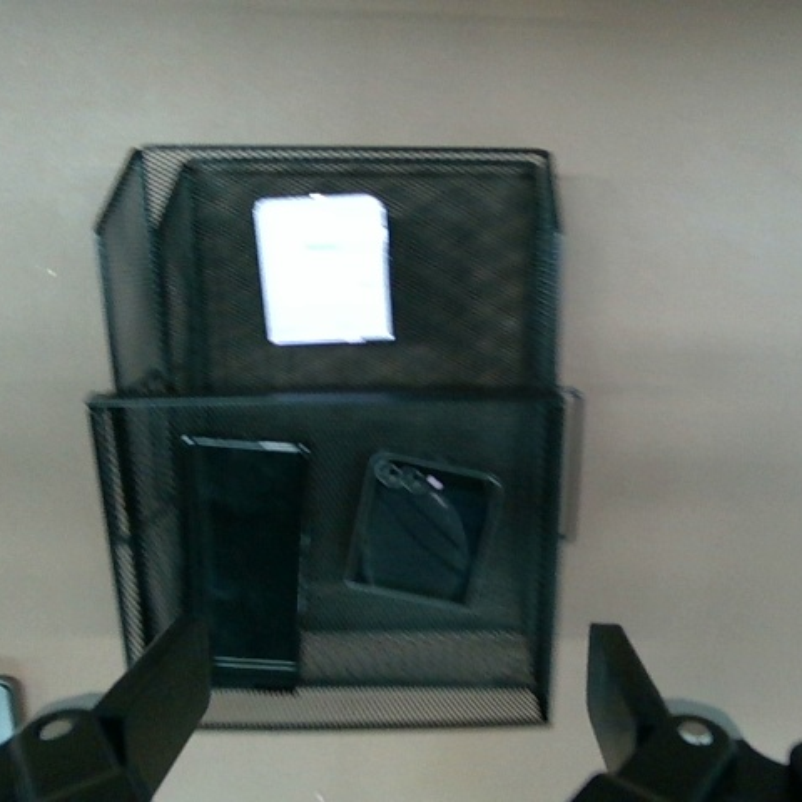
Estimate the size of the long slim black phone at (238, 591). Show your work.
Actual size ~ 16.3 cm
Endpoints: (234, 685), (246, 442)
Size in pixels = sqrt((246 - 234)**2 + (685 - 442)**2) = 243 px
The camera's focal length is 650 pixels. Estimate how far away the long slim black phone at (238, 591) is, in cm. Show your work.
Distance = focal length * actual size / size in pixels = 650 * 16.3 / 243 = 43.6 cm
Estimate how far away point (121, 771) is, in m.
0.094
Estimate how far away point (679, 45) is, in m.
0.432
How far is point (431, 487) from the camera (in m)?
0.494
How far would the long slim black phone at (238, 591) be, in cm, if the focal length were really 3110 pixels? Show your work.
Distance = focal length * actual size / size in pixels = 3110 * 16.3 / 243 = 208.6 cm
